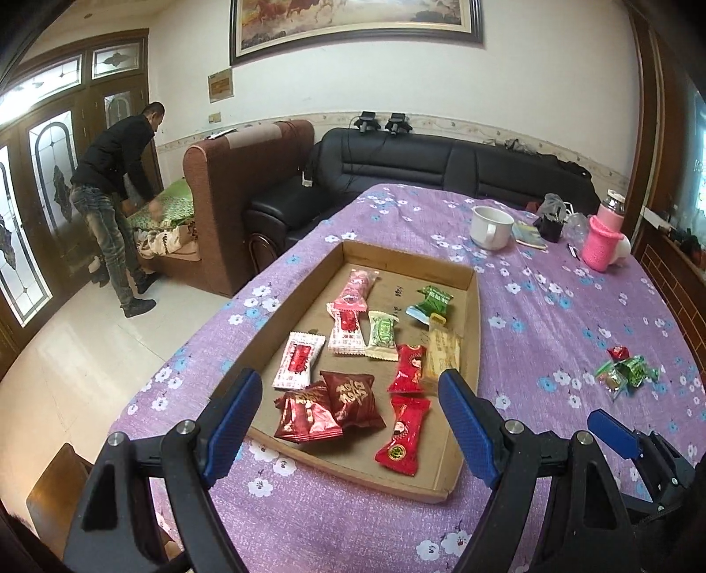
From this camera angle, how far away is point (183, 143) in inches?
82.07

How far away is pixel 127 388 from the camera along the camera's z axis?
995mm

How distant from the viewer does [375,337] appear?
27.7cm

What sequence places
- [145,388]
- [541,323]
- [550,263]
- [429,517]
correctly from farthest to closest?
[550,263], [541,323], [145,388], [429,517]

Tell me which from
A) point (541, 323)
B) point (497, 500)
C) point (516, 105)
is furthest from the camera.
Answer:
point (516, 105)

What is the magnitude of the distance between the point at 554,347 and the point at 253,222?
138.6cm

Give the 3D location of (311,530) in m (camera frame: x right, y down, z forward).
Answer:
(-0.028, 0.170, 0.143)

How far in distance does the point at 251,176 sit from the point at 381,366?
1352 mm

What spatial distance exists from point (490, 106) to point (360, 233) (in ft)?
4.96

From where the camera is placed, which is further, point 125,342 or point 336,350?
point 125,342

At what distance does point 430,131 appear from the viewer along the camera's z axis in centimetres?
143.0

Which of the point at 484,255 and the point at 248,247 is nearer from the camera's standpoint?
the point at 484,255

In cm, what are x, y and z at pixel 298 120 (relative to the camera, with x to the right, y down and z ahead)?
(-35.0, -120.5, 154.3)

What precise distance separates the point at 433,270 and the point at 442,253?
82 mm

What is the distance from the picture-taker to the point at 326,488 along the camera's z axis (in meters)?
0.17

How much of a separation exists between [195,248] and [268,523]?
4.990 ft

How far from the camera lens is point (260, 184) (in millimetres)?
1363

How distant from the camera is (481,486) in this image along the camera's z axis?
0.17 m

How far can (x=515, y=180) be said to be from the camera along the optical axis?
3.963ft

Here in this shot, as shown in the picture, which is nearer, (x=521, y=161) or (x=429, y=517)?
(x=429, y=517)

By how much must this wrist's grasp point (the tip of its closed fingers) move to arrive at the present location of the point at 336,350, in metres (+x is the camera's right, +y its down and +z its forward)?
(-0.013, 0.018, 0.141)

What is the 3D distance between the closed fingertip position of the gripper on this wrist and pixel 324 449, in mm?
115

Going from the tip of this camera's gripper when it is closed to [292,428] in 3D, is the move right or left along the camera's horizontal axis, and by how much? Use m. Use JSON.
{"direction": "left", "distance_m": 0.042}

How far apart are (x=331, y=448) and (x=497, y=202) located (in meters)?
0.72

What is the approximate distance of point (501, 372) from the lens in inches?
10.13

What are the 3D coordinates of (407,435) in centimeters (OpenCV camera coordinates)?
(4.5, 10.8, 19.1)

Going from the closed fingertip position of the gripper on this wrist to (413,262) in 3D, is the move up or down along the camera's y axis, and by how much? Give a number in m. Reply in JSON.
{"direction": "up", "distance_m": 0.085}
